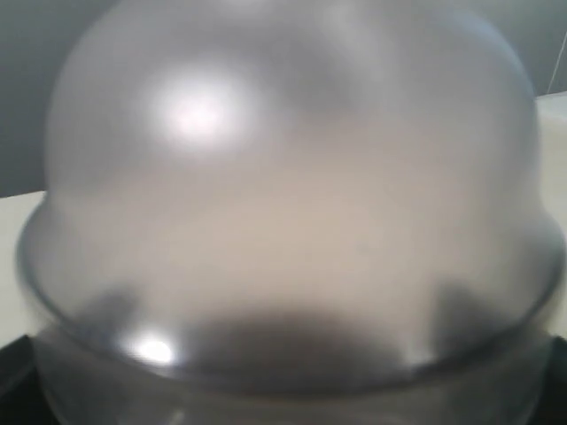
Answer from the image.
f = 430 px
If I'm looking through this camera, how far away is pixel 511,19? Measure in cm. 121.8
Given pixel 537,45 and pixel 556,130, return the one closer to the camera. pixel 556,130
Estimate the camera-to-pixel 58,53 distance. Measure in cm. 66.2
